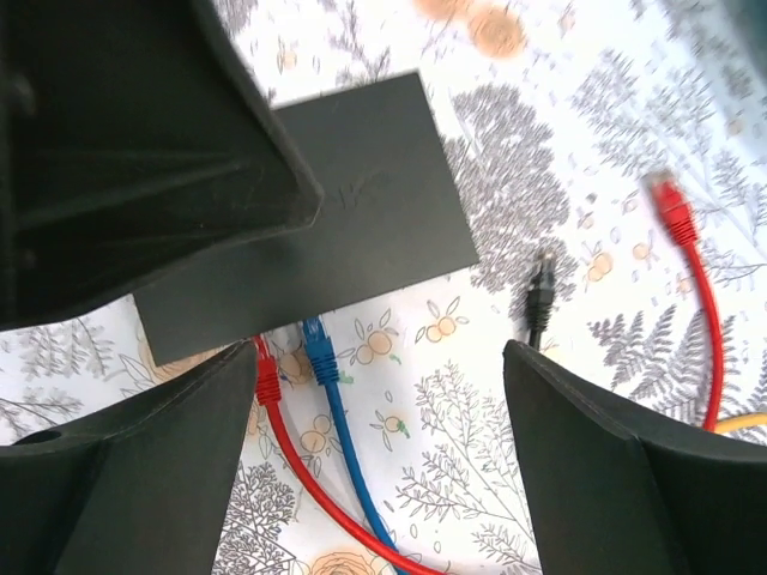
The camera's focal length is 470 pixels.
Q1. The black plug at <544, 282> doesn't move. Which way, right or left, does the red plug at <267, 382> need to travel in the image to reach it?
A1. Right.

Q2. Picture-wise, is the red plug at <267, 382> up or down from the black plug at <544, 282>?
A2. Down.

